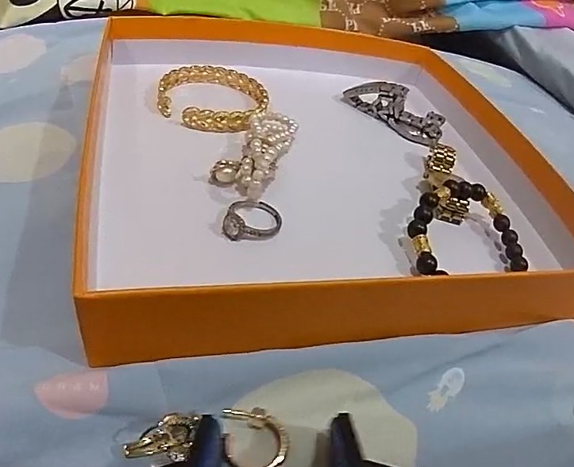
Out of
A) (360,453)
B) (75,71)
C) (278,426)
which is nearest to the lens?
(360,453)

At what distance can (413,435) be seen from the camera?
0.13m

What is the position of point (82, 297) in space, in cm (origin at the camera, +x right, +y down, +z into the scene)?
(-4.7, 1.4, 10.5)

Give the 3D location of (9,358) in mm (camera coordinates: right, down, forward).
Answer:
(-80, 34, 122)

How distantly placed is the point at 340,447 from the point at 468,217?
0.485 ft

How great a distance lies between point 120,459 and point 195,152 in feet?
0.45

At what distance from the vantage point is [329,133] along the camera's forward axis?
24.5cm

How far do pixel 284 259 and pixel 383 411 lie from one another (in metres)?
0.07

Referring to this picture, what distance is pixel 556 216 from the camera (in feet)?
0.69

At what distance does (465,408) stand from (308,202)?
0.10 meters

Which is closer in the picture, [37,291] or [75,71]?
[37,291]

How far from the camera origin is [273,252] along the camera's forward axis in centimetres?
17.4

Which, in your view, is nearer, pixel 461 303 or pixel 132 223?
pixel 461 303

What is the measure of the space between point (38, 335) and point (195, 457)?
0.07 metres

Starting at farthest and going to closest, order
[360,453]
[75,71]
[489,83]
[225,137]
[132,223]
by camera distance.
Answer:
[489,83] → [75,71] → [225,137] → [132,223] → [360,453]

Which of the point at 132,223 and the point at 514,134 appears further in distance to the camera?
the point at 514,134

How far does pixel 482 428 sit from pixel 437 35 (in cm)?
41.5

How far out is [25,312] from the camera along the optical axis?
5.28 inches

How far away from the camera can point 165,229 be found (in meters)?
0.17

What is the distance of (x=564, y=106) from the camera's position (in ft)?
1.32

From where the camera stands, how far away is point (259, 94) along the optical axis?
25.2 centimetres

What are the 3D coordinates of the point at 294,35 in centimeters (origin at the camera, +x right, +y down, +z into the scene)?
(0.5, -12.2, 28.2)

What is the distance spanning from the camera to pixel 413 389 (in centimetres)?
14.0
